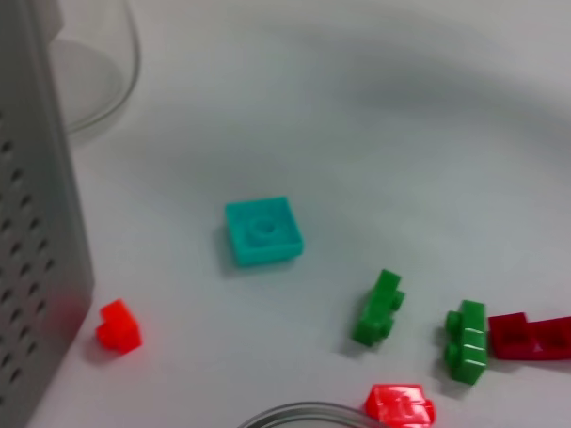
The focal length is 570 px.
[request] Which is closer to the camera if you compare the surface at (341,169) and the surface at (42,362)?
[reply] surface at (42,362)
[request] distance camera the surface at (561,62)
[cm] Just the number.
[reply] 42.4
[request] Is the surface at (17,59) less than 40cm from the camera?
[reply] Yes.
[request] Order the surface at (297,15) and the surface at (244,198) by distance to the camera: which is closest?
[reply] surface at (244,198)
